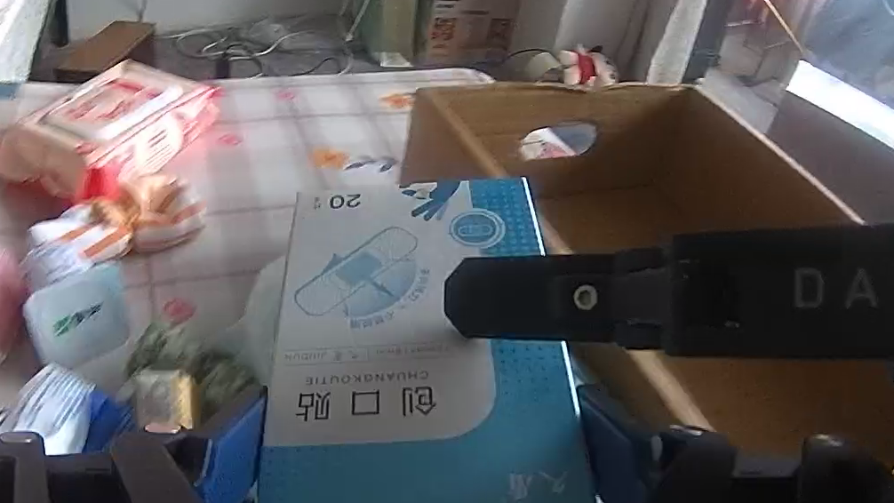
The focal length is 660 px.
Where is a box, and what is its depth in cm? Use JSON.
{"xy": [418, 448], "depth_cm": 12.1}
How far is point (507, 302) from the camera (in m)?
0.126
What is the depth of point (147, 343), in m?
0.349
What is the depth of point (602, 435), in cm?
11.4
